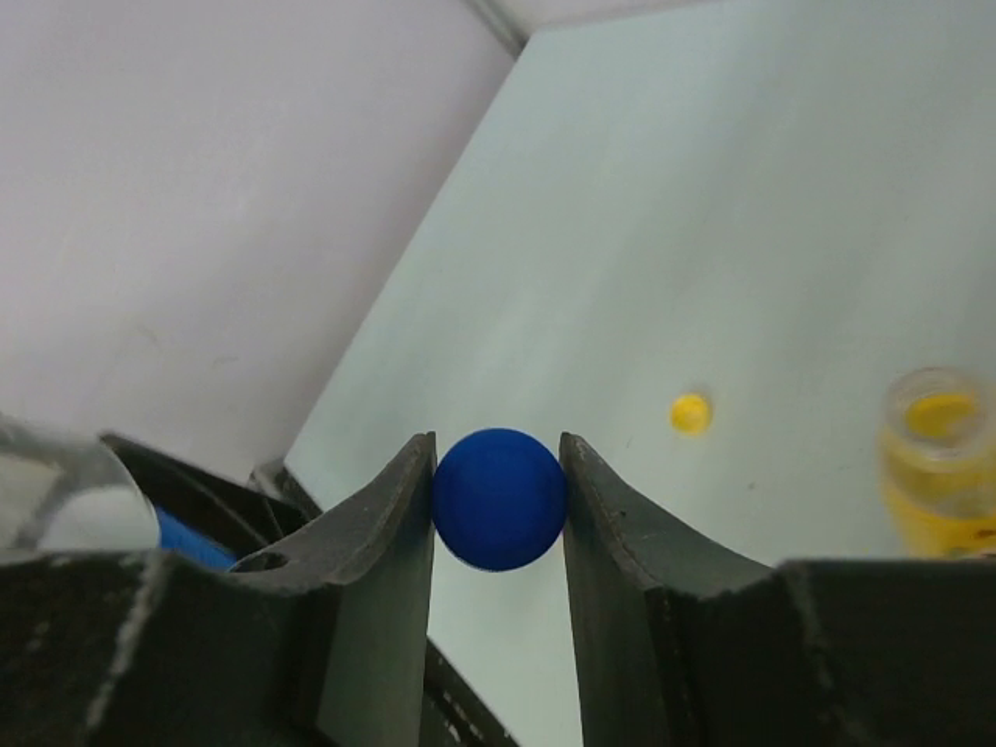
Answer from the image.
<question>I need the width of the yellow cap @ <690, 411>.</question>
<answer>3 cm</answer>
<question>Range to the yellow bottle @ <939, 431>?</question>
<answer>18 cm</answer>
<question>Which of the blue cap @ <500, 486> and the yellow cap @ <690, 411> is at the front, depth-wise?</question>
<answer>The blue cap</answer>
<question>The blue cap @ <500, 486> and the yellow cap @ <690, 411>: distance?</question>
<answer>36 cm</answer>
